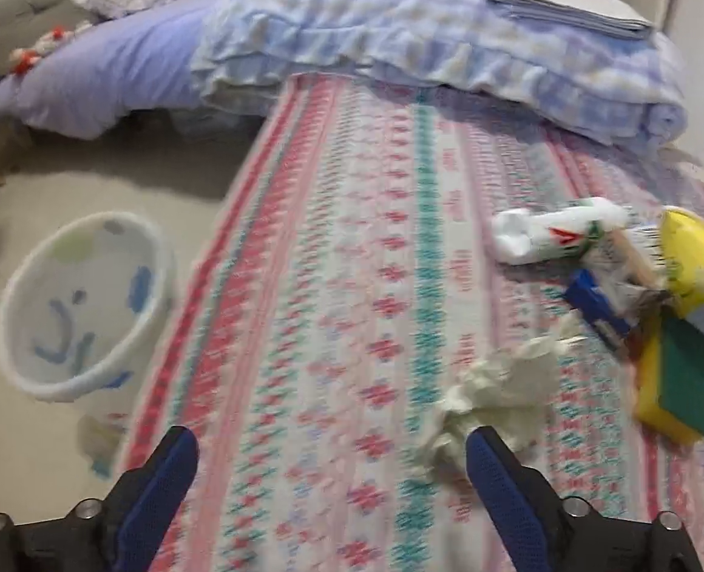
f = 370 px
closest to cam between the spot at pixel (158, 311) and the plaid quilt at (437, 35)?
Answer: Going with the spot at pixel (158, 311).
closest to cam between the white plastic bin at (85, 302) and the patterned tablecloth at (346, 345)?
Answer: Going with the patterned tablecloth.
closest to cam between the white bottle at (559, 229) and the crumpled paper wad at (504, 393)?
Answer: Going with the crumpled paper wad.
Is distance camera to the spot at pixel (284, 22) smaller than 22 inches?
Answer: Yes.
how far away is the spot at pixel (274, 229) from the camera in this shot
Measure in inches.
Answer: The depth is 10.7 inches.
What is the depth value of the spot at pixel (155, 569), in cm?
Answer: It's roughly 12.8 centimetres from the lens.
